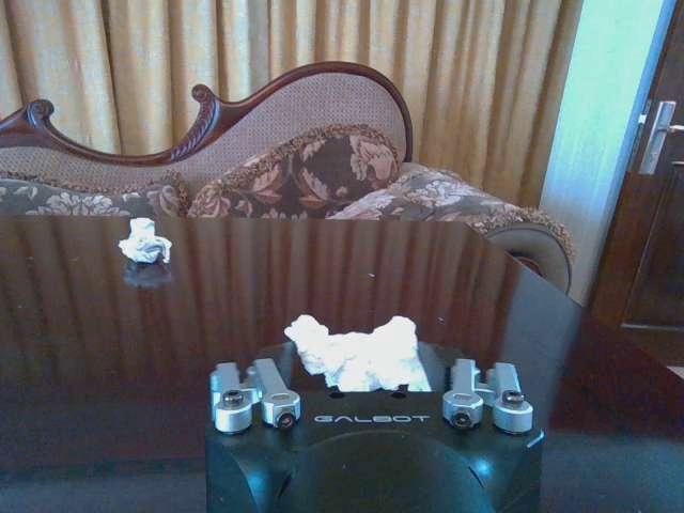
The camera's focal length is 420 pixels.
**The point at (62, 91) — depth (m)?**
It's roughly 1.927 m from the lens.

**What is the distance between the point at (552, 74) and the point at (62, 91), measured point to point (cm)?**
It's about 245.2 cm.

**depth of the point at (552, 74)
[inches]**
That's 87.3 in.

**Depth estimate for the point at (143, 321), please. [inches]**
About 10.8 in from the camera.

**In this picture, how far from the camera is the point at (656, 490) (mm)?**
178 mm from the camera.

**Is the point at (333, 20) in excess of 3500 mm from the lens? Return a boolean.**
False

